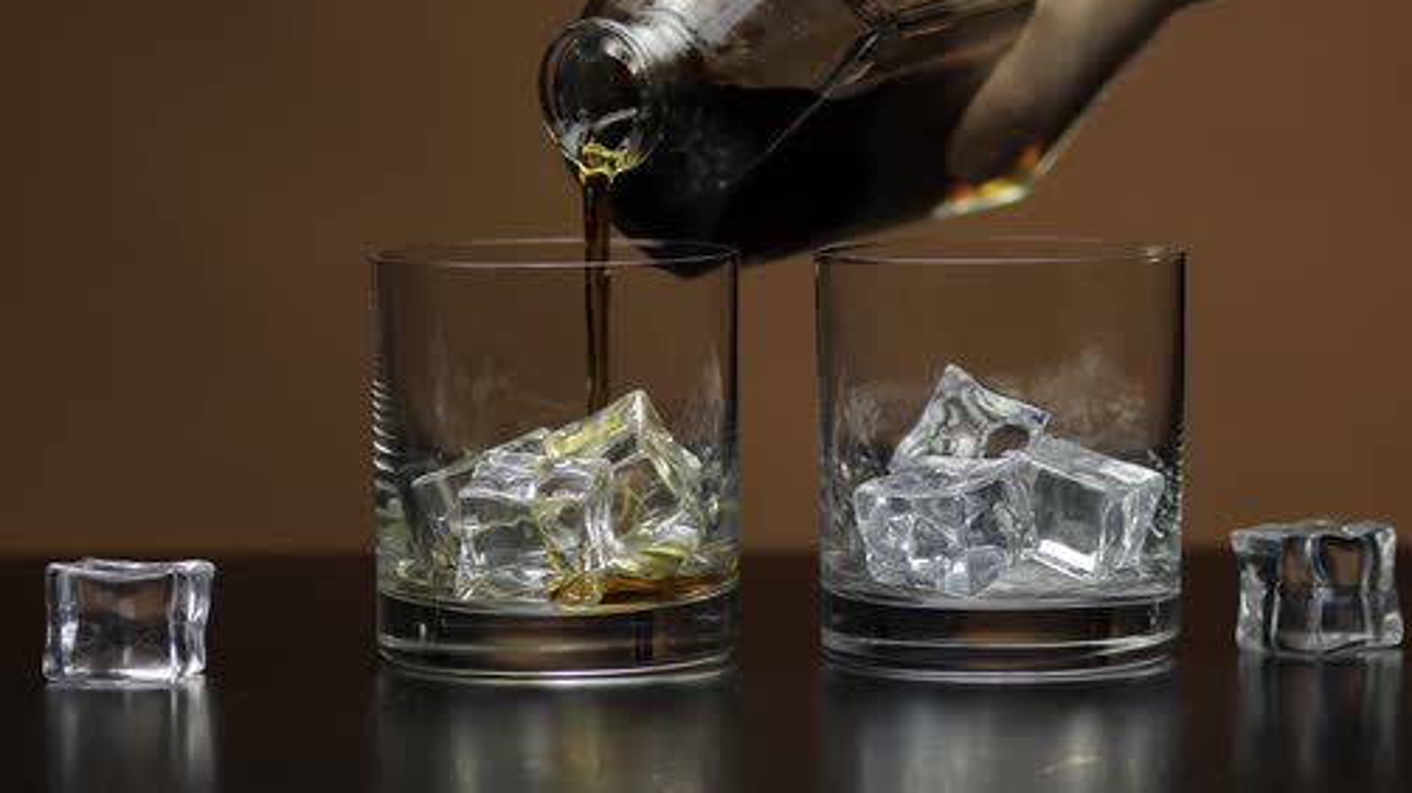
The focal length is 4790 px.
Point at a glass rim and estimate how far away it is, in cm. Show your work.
Position in the image: (547, 254)
Endpoints: (367, 257), (735, 251)
Apparent size = √((735 − 367)² + (257 − 251)²) = 368 px
Real size ≈ 8.3 cm
Depth = focal length × real size ÷ apparent size = 4790 × 8.3 ÷ 368 = 108.0 cm
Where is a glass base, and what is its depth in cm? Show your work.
Position in the image: (558, 639)
Endpoints: (381, 639), (735, 639)
Apparent size = 735 − 381 = 354 px
Real size ≈ 7.7 cm
Depth = focal length × real size ÷ apparent size = 4790 × 7.7 ÷ 354 = 104.2 cm
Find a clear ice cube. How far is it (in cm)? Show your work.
Position in the image: (639, 479)
Endpoints: (600, 411), (684, 552)
Apparent size = √((684 − 600)² + (552 − 411)²) = 164 px
Real size ≈ 3.5 cm
Depth = focal length × real size ÷ apparent size = 4790 × 3.5 ÷ 164 = 102.2 cm
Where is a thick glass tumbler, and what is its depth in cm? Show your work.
Position in the image: (999, 454)
Endpoints: (999, 240), (999, 673)
Apparent size = 673 − 240 = 433 px
Real size ≈ 9.4 cm
Depth = focal length × real size ÷ apparent size = 4790 × 9.4 ÷ 433 = 104.0 cm
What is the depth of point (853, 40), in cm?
119.1
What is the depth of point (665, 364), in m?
1.037
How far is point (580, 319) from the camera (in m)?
1.031
